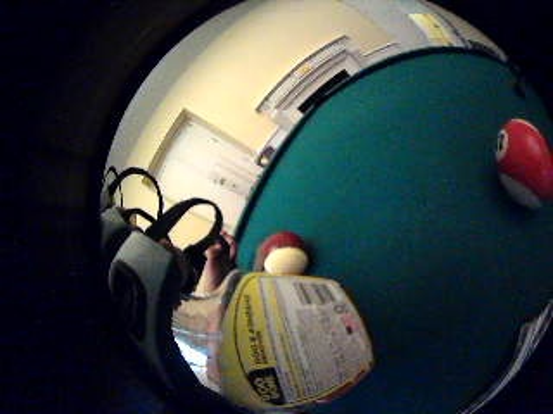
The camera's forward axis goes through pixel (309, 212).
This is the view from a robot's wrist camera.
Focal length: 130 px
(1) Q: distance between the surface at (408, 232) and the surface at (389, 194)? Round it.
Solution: I'd say 5 cm.
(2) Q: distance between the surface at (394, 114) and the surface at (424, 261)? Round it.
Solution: I'd say 25 cm.
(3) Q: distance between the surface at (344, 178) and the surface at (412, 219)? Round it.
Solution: I'd say 12 cm.
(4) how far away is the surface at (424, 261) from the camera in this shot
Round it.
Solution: Roughly 8 cm from the viewpoint.
